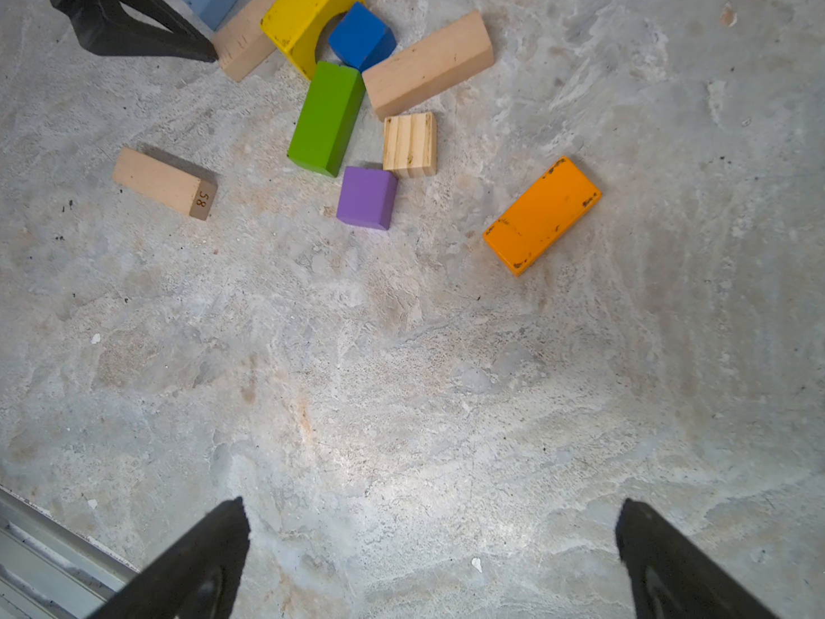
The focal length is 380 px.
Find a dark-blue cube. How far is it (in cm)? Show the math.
Pixel: (362, 37)
Edges: (339, 22), (384, 59)
Span in pixels = sqrt((384 - 339)^2 + (59 - 22)^2) = 58 px
Physical span: about 3.4 cm
Distance = focal length * physical span / span in pixels = 380 * 3.4 / 58 = 22.3 cm
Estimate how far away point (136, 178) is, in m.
0.27
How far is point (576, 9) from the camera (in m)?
0.22
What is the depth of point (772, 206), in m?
0.19
